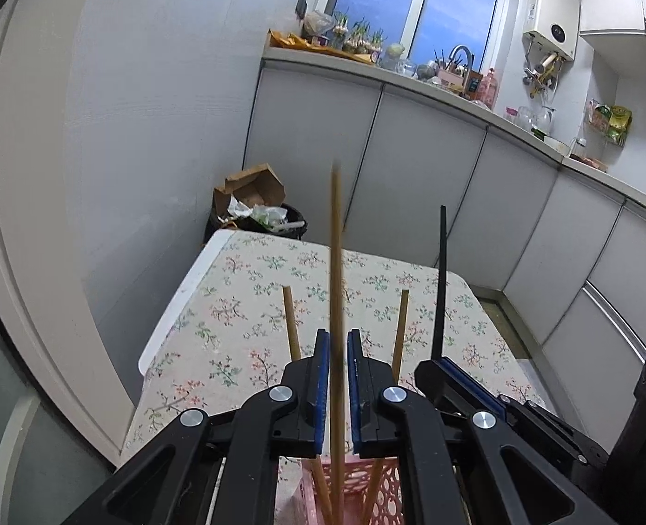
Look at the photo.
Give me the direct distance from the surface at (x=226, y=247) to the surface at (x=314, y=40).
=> Looks like 124 cm.
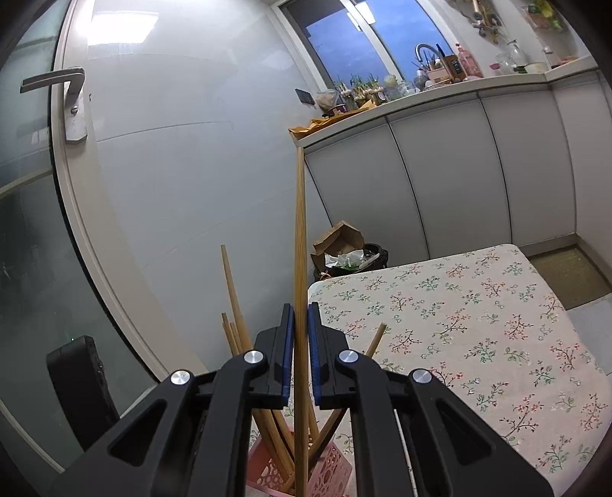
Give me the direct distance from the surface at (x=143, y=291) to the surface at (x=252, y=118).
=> Looks like 73 cm.
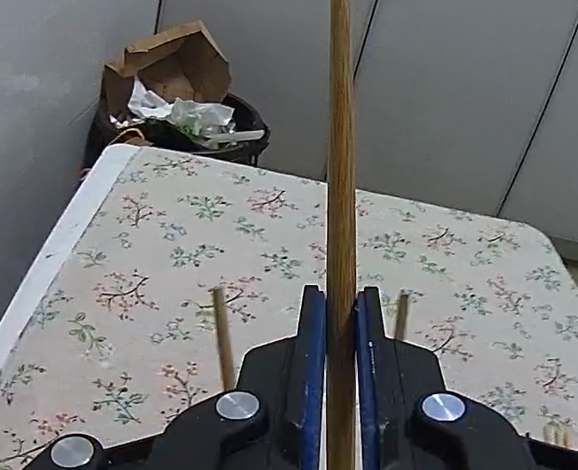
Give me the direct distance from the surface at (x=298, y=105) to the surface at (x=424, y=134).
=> Looks like 26 cm.
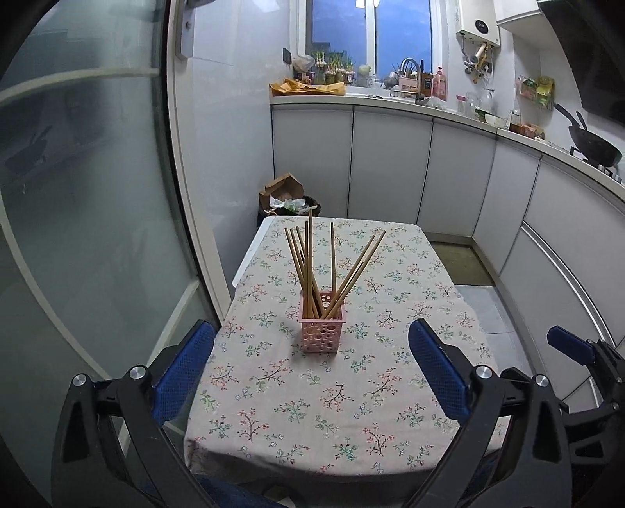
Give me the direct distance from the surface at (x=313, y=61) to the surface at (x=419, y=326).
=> Looks like 179 cm.
